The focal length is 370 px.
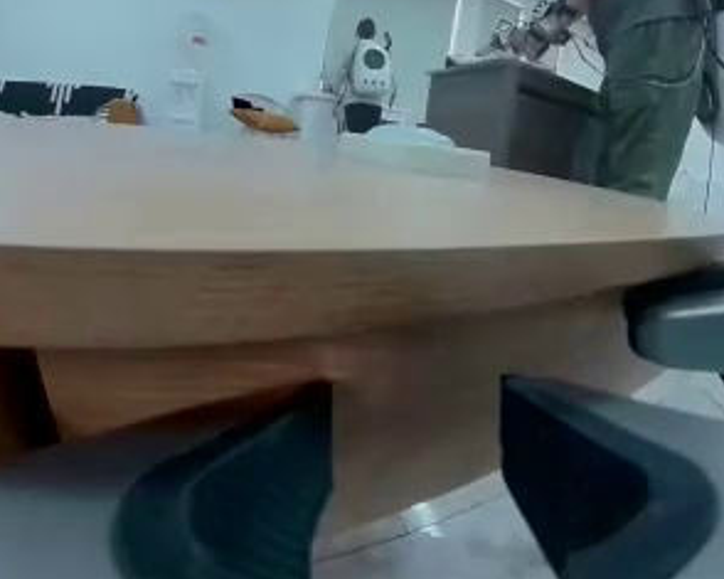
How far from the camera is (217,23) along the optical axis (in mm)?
2630

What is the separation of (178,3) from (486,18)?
3334mm

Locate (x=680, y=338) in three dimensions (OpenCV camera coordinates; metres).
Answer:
(0.109, 0.023, 0.105)

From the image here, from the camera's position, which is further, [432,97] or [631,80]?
[432,97]

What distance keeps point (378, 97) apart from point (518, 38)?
6.725 ft

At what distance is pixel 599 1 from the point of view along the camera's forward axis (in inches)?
26.47

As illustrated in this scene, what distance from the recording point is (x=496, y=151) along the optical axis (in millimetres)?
943

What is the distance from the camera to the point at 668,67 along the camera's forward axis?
59.0cm

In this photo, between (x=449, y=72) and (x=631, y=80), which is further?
(x=449, y=72)

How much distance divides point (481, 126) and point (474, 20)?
145.90 inches

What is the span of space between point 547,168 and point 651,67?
43.1 cm

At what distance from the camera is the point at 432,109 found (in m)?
1.204

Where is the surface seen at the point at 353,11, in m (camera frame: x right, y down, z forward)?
(-0.160, -2.679, 2.995)

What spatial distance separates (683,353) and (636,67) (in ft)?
3.069

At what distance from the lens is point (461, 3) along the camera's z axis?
3293 mm

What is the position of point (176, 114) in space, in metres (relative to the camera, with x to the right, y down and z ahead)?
(-1.527, -1.321, 2.645)

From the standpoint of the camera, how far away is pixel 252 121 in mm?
2696

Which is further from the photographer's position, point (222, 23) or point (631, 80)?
point (222, 23)

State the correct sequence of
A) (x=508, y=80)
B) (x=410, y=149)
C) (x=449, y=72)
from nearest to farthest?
(x=410, y=149), (x=508, y=80), (x=449, y=72)

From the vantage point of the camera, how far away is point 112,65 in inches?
98.21

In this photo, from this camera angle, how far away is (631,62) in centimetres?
64.7

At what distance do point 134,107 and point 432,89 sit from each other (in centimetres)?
258.7

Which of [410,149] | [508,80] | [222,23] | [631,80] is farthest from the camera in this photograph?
[222,23]
